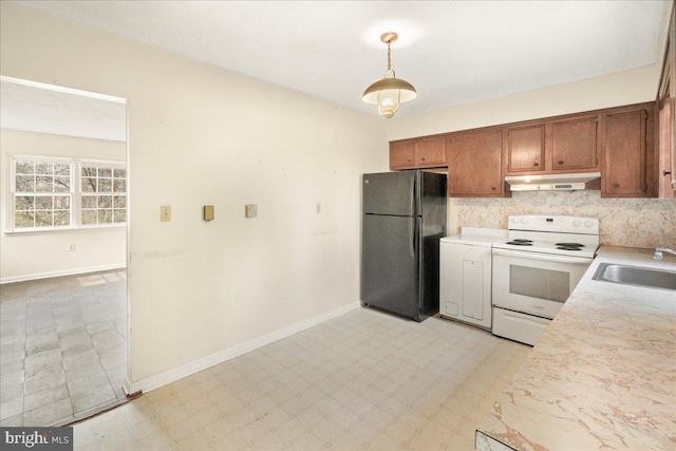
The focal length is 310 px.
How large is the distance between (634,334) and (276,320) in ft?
8.65

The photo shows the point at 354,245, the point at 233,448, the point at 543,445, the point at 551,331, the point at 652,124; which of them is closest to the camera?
the point at 543,445

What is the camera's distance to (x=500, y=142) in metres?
3.30

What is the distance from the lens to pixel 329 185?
354 cm

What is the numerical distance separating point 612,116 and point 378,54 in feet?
6.88

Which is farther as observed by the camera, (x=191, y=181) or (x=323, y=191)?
(x=323, y=191)

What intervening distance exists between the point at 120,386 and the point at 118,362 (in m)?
0.41

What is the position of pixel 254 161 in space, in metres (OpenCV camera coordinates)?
(-0.76, -0.58, 2.84)

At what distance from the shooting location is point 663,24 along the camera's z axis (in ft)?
6.33

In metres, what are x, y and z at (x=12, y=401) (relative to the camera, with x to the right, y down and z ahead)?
(-2.19, 1.19, 2.11)

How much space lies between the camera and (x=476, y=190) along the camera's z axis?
348 cm

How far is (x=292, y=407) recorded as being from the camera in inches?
82.6

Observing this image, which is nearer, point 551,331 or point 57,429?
point 551,331

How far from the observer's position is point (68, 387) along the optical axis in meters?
2.29

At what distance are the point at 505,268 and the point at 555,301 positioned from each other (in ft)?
1.54

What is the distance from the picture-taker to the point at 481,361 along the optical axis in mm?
2660

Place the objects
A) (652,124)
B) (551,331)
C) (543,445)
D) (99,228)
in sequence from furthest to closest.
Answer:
(99,228) > (652,124) > (551,331) > (543,445)

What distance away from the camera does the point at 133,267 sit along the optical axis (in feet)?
7.21

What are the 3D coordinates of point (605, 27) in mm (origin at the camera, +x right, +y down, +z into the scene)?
(1712, -1263, 2010)

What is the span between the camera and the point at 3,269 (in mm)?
4926

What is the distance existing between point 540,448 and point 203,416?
2.04 m

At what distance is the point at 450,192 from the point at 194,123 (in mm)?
2743

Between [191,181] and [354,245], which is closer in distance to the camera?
[191,181]
